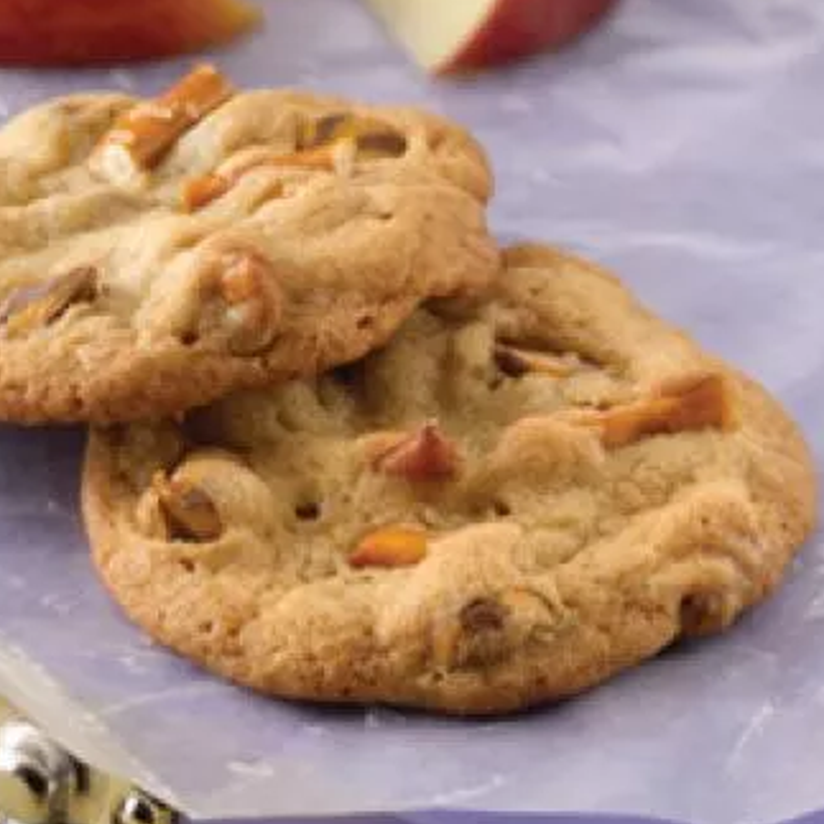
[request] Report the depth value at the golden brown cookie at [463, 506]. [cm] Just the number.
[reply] 36.7
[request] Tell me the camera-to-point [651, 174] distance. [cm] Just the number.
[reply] 45.0
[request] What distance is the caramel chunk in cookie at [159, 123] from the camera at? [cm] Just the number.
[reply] 41.2
